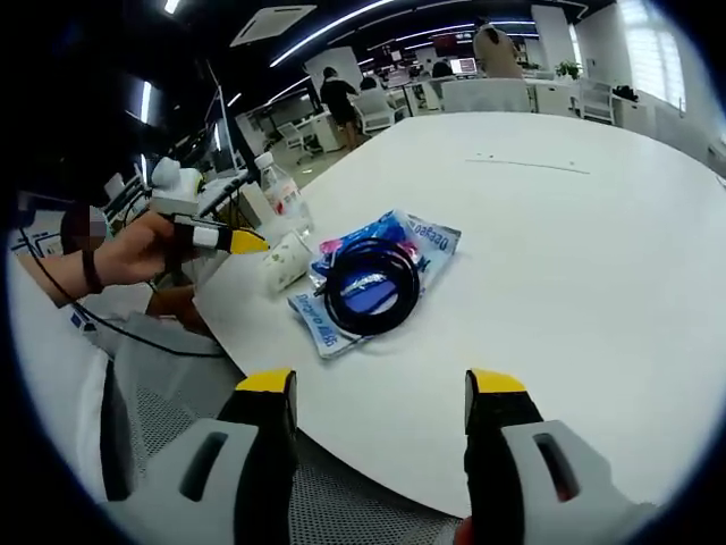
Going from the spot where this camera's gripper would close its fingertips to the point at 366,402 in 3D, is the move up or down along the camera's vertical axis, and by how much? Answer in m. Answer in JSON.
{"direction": "down", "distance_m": 0.071}

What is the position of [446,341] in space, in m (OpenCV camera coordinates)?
(0.070, 0.073, 0.215)

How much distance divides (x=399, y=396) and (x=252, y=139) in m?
5.724

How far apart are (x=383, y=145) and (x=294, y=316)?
66.8 cm

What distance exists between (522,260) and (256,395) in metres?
0.288

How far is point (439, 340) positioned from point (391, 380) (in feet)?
0.198

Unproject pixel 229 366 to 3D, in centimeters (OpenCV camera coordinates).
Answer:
(-21.3, 14.9, 28.6)

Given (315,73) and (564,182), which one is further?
(315,73)

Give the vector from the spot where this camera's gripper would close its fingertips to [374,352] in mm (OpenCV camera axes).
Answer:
(-10, 33, 104)

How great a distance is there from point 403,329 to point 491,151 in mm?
494

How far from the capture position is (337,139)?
3.816 meters

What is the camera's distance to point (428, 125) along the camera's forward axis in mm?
822

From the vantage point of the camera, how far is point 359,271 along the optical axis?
0.287 meters

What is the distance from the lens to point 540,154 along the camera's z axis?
0.417m

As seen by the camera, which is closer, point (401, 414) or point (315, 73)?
point (401, 414)

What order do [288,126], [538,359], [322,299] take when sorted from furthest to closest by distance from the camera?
1. [288,126]
2. [322,299]
3. [538,359]

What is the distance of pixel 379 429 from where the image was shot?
172 millimetres

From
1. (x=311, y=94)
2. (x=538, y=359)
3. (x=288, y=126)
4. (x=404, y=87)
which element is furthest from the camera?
(x=311, y=94)

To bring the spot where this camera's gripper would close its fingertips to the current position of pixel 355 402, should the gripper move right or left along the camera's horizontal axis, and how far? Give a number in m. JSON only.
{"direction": "left", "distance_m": 0.028}

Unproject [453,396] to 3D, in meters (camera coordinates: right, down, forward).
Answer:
(0.068, 0.112, 0.174)

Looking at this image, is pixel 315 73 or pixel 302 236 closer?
pixel 302 236

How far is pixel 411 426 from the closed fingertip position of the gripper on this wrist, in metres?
0.091

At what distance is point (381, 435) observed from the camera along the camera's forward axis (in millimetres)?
168

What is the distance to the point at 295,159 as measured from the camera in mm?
4388

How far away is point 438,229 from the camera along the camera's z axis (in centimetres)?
29.1

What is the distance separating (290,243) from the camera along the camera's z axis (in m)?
0.325

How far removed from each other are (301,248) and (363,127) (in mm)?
3039
